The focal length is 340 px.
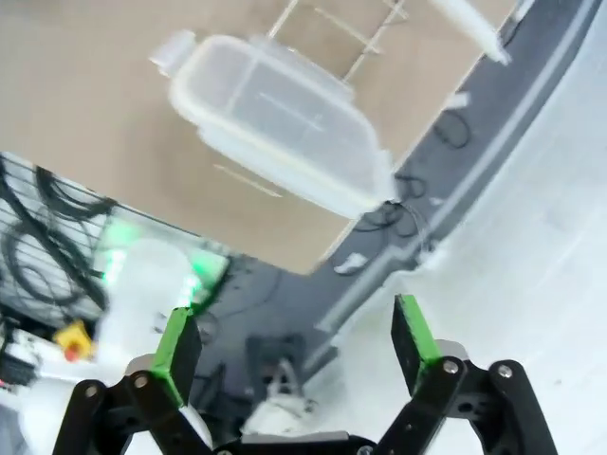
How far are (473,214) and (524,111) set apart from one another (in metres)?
0.568

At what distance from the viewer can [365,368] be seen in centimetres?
159.4

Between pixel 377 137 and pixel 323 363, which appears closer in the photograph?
pixel 377 137

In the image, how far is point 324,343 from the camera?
203.7 cm

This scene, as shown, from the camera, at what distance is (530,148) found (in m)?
1.288

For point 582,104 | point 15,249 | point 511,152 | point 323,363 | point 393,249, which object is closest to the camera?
point 15,249

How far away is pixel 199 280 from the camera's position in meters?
0.644

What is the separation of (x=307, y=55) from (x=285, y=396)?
159.3 centimetres

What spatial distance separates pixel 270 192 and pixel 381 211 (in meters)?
1.226

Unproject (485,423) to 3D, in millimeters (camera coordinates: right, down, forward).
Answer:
(58, 60, 87)

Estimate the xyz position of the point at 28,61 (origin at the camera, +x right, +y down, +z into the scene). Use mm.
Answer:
(-312, -197, 263)

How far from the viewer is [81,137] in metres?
0.332

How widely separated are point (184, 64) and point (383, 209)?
141.8 centimetres

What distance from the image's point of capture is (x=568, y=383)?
0.804 m

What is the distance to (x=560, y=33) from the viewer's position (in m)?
1.102

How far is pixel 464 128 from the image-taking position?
1.362 metres

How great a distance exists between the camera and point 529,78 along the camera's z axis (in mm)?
1238

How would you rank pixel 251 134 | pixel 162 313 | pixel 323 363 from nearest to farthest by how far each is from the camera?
pixel 251 134 < pixel 162 313 < pixel 323 363

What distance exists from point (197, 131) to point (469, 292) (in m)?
1.325

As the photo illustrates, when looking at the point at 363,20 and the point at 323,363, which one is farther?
the point at 323,363

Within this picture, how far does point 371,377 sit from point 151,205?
4.724ft

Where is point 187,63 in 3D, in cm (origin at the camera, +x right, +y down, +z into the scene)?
(-8.2, -12.2, 21.5)

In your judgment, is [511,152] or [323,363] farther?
[323,363]
